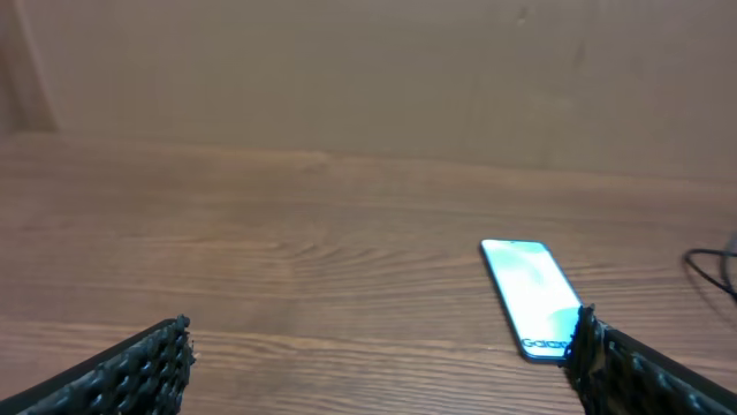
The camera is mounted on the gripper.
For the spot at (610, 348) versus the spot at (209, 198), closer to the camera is the spot at (610, 348).
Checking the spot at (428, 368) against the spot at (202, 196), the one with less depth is the spot at (428, 368).
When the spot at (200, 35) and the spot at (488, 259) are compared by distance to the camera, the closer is the spot at (488, 259).
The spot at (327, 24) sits 0.530 meters from the camera.
